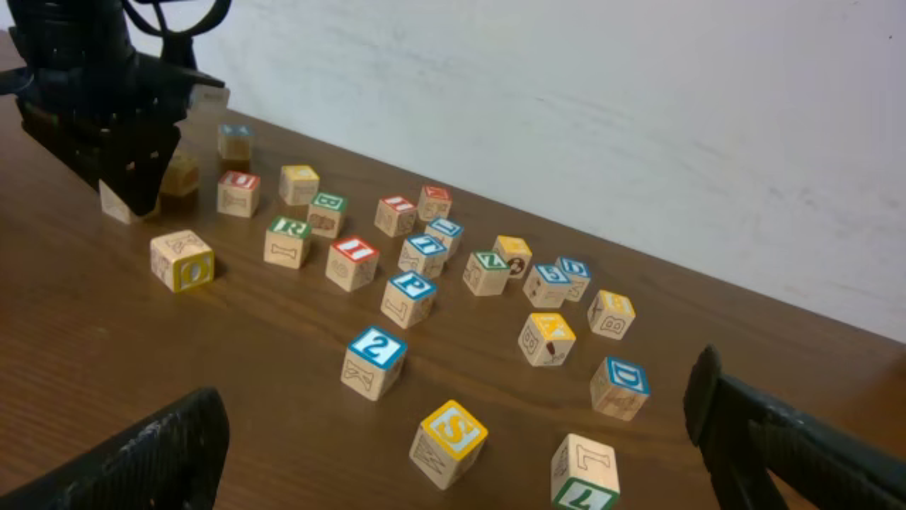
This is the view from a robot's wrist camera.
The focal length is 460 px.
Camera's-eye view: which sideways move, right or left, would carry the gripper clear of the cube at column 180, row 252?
Right
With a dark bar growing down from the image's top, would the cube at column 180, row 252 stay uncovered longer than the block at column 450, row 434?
No
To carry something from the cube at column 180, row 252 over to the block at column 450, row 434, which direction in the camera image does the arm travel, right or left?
Right
